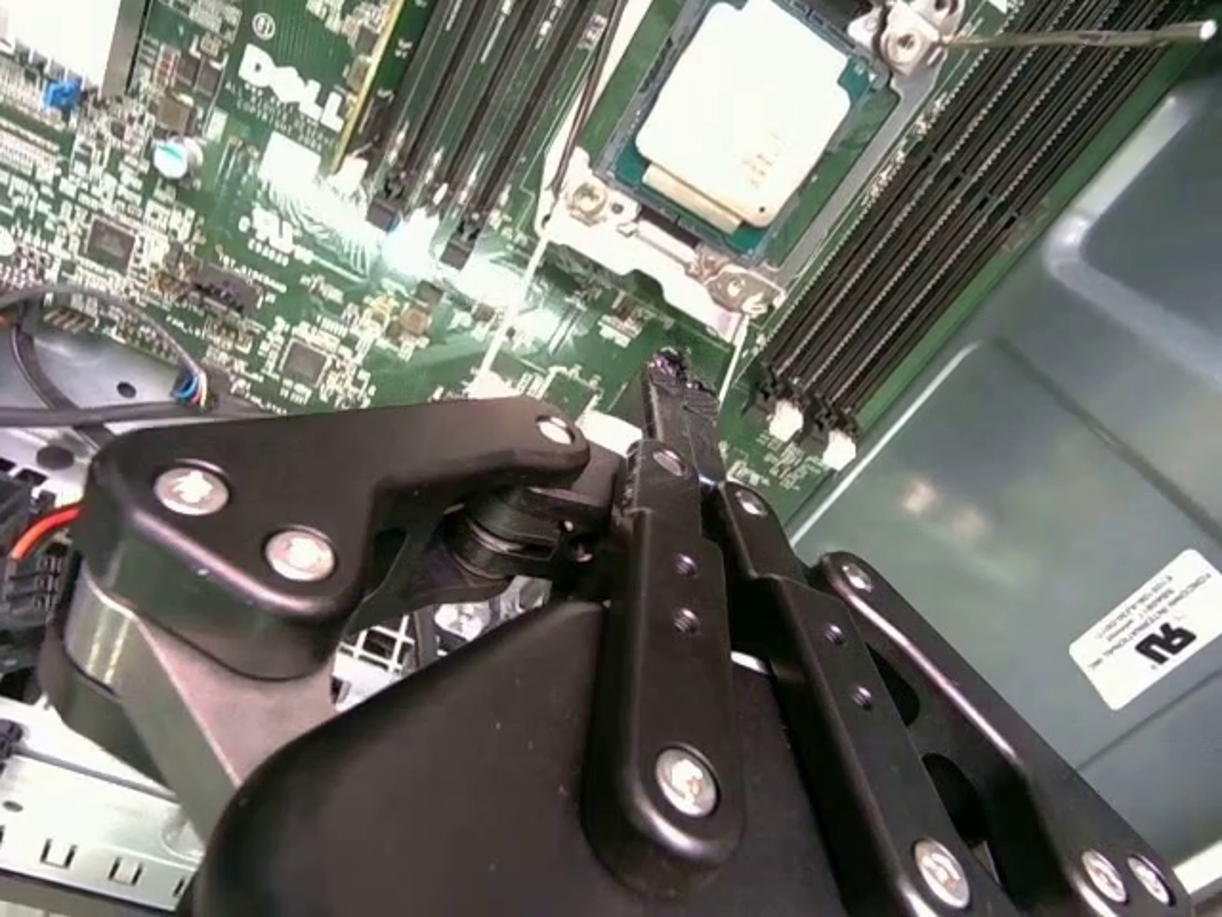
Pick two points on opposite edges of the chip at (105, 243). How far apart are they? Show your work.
Real size ≈ 1.2 cm
Edge pixels: (89, 237), (132, 253)
Size in pixels = √((132 - 89)² + (253 - 237)²) = 46 px
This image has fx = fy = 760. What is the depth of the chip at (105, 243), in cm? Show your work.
Depth = focal length · real size / size in pixels = 760 · 1.2 / 46 = 19.8 cm
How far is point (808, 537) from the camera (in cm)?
25.1
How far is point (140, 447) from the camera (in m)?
0.07
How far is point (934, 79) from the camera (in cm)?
18.7
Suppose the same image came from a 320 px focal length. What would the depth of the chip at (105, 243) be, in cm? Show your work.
Depth = focal length · real size / size in pixels = 320 · 1.2 / 46 = 8.3 cm
